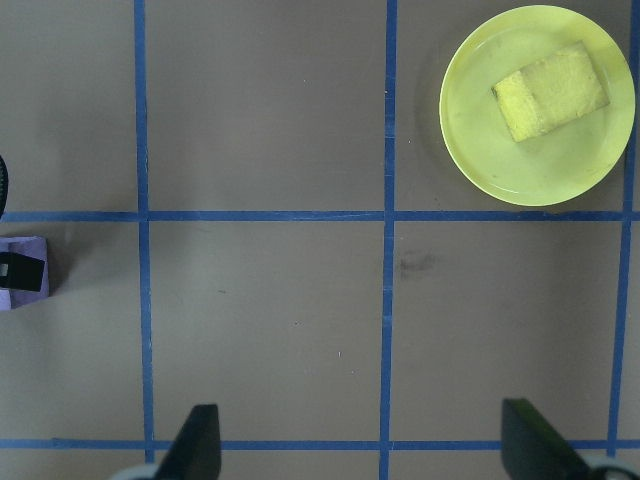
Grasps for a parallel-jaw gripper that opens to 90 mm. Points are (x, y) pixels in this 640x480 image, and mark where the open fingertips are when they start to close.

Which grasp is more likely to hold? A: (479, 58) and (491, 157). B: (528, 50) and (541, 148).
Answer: B

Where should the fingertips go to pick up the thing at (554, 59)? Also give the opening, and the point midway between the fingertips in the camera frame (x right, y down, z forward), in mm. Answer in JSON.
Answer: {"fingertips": [[520, 55], [567, 135]], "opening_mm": 84, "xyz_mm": [199, -130, 416]}

